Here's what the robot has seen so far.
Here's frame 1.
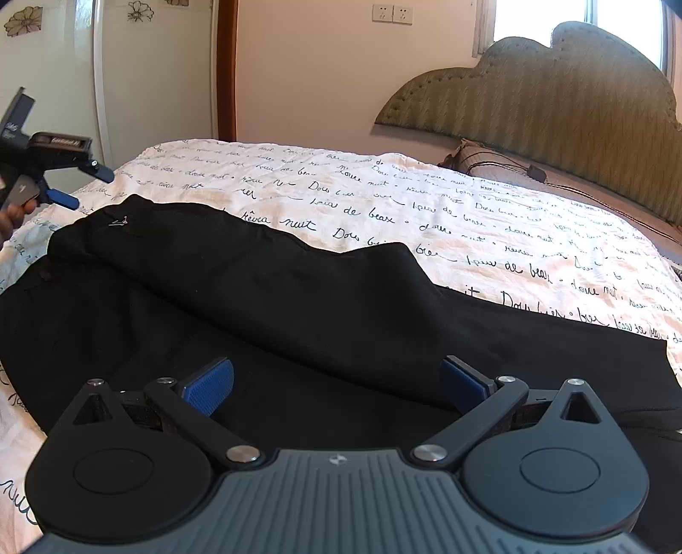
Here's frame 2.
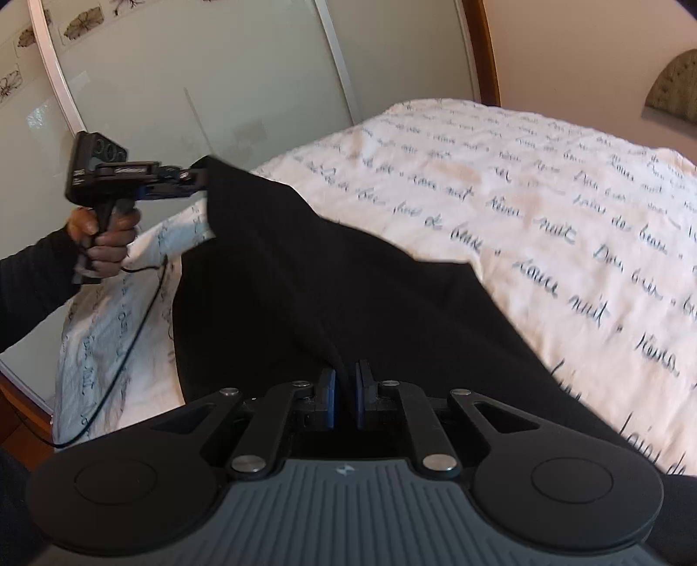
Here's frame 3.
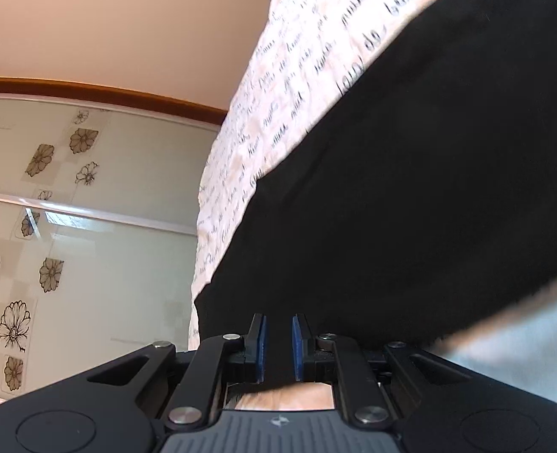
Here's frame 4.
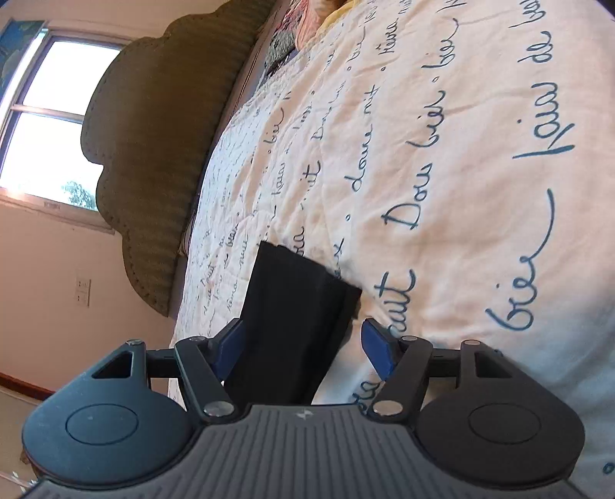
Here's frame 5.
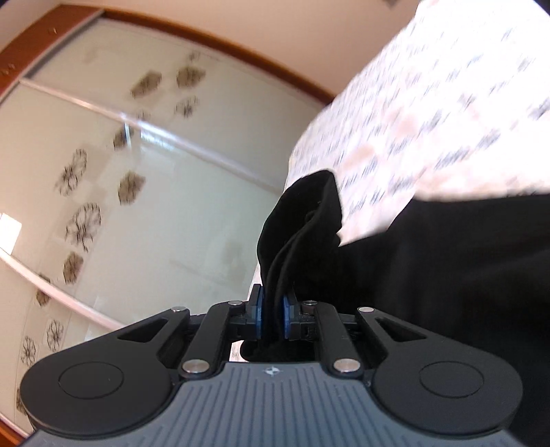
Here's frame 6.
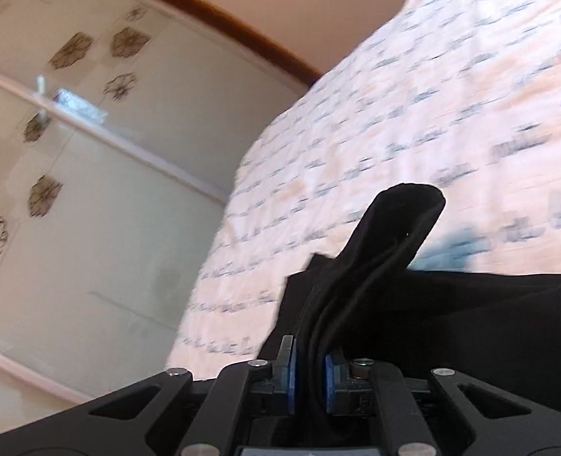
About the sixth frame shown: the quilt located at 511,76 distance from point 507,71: 1.0 cm
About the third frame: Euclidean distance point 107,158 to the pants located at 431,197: 150.9 cm
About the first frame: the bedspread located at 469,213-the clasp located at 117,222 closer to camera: the clasp
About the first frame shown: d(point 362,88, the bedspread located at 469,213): 109.9 cm
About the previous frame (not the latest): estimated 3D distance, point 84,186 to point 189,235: 49.6 cm
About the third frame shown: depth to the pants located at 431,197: 12.6 cm
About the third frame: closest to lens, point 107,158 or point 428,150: point 428,150
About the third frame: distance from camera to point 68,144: 126.9 cm
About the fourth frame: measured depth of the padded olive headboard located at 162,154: 134.1 cm
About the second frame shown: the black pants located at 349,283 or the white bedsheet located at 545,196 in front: the black pants
